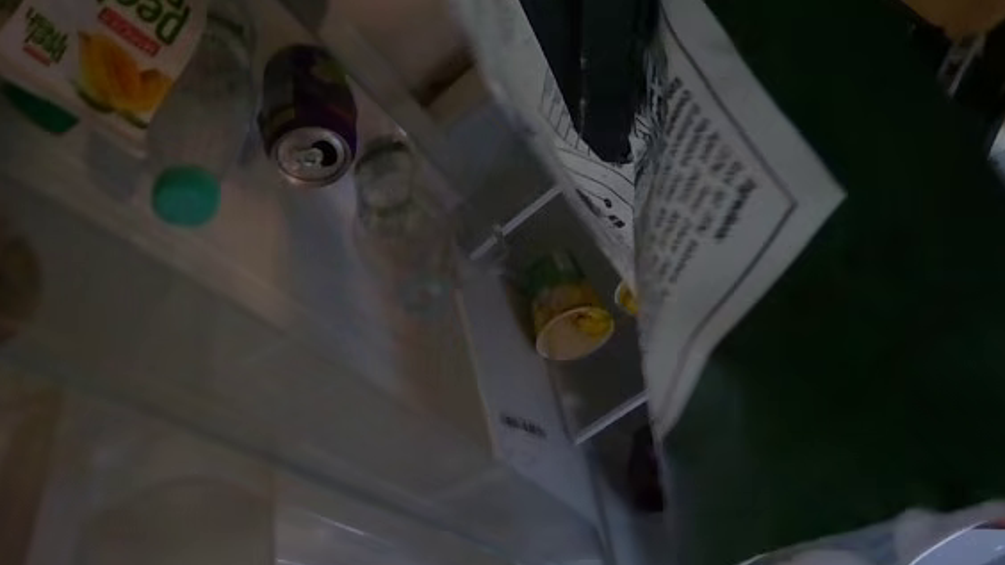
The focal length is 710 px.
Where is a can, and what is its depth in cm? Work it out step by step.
Pixel: (307, 118)
Edge pixels: (259, 115), (355, 115)
Apparent span = 355 - 259 = 96 px
Physical span ≈ 6.4 cm
Depth = focal length * physical span / apparent span = 710 * 6.4 / 96 = 47.3 cm
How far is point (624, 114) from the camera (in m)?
0.082
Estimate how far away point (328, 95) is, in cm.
48.6
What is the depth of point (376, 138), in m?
0.550
